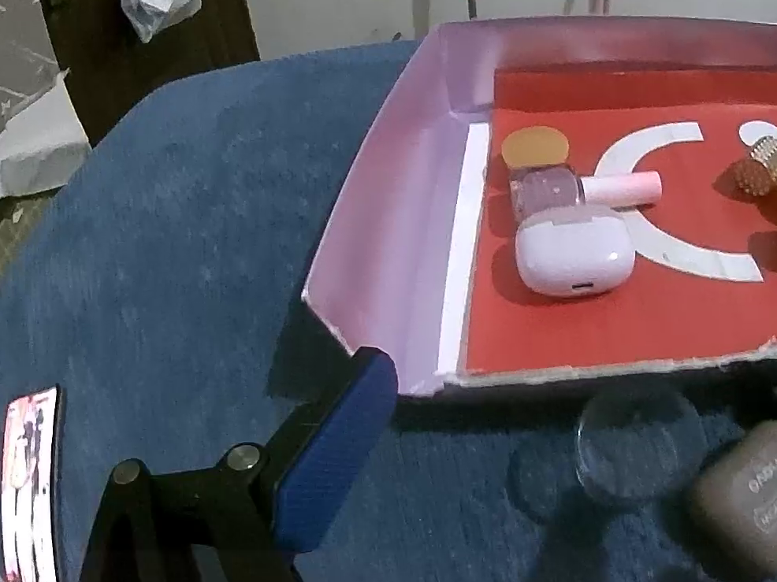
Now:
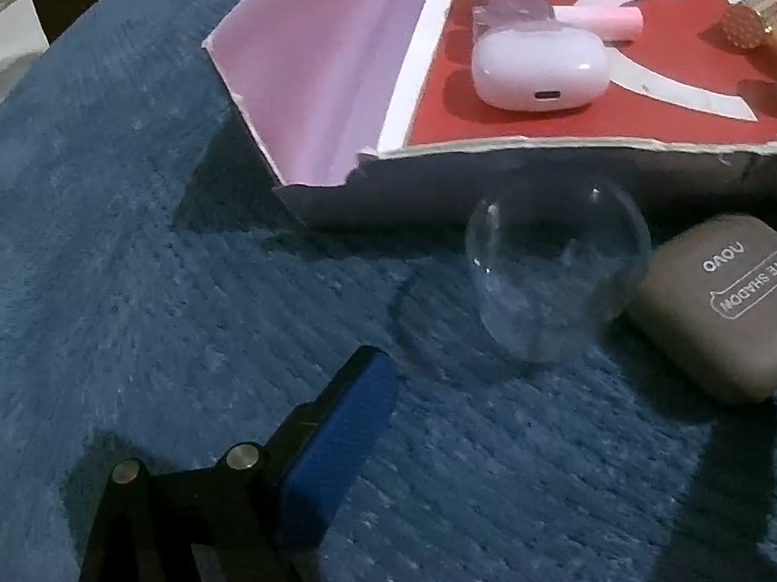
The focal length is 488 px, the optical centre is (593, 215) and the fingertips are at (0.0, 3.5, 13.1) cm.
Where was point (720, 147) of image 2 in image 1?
[720, 359]
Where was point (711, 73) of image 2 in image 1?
[724, 230]
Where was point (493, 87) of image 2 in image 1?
[536, 280]
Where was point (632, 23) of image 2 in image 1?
[652, 189]
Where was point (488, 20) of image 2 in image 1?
[525, 201]
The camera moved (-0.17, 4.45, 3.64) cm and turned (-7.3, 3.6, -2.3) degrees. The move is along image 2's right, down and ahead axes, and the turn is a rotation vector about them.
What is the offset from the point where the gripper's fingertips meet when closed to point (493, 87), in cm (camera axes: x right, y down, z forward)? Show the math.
In image 1: (536, 280)
Lens distortion: small
Corrected for the turn = (536, 280) rotated by (7.3, -3.6, 2.3) degrees = (504, 215)
Shift in y = 215 - 87 = 128 px
Pixels from centre = 215 - 215 = 0 px
Depth = (focal length * move down - pixels from centre * move ahead) / shift = (488 * 4.45 - 0 * 3.64) / 128 = (2171.6 - 0) / 128 = 2171.6 / 128 = 17.0 cm
Right of the camera: about -3.6 cm
Down from the camera: about -4.6 cm
Offset = (right, down, depth) - fingertips = (-3.6, -4.6, 17.0) - (0.0, 3.5, 13.1) = (-3.6, -8.1, 3.9) cm
Between the fingers? no
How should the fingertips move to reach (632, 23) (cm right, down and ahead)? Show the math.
In image 1: (652, 189)
Lens distortion: too large to triangulate
Estimated depth: about 21.4 cm
Right of the camera: about 1.8 cm
Down from the camera: about -9.0 cm
Offset = (right, down, depth) - fingertips = (1.8, -9.0, 21.4) - (0.0, 3.5, 13.1) = (1.8, -12.5, 8.3) cm
Between the fingers? no
